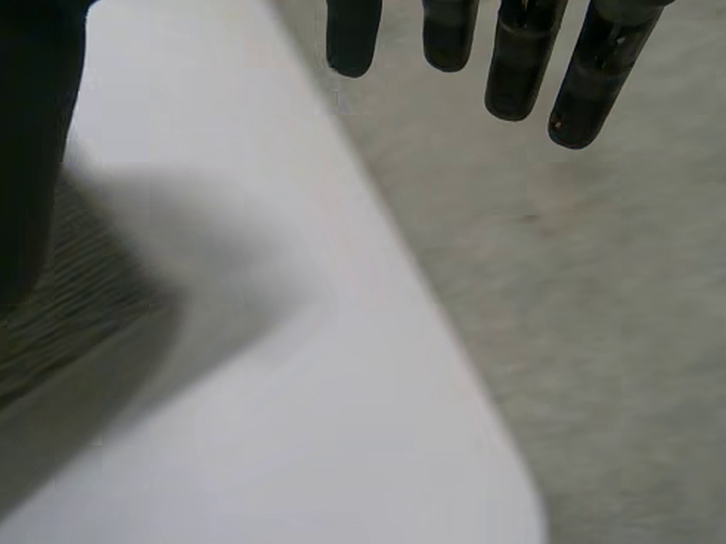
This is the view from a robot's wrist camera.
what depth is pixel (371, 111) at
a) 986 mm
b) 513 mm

b

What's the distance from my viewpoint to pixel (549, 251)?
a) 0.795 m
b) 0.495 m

b

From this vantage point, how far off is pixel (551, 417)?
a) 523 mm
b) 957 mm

a

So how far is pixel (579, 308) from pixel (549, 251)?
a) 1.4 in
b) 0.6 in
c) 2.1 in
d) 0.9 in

c

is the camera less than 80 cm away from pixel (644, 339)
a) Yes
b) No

a

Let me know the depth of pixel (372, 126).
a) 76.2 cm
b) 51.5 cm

b

